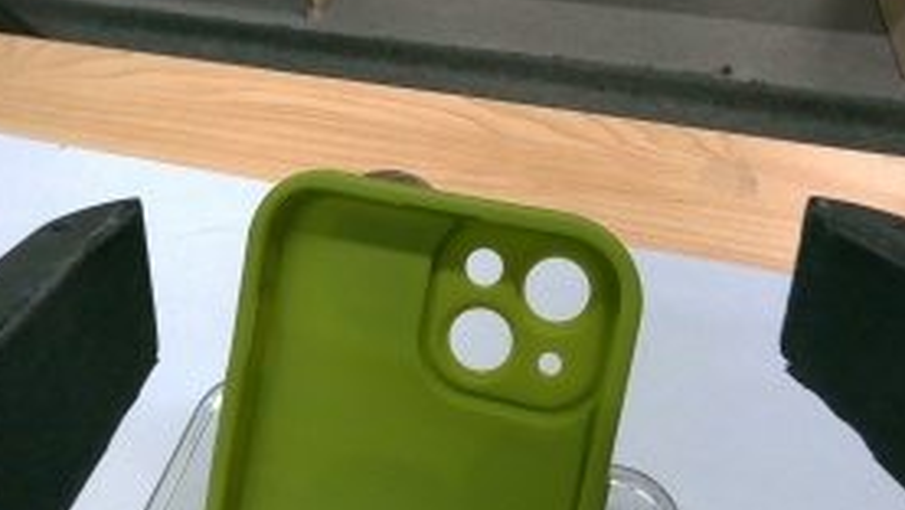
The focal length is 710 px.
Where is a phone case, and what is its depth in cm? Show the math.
Pixel: (439, 318)
Edge pixels: (231, 367), (612, 429)
Size in pixels = √((612 - 231)² + (429 - 367)²) = 386 px
Real size ≈ 7.4 cm
Depth = focal length · real size / size in pixels = 710 · 7.4 / 386 = 13.6 cm
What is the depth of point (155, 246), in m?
0.279
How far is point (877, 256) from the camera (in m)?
0.076
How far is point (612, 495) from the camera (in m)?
0.205
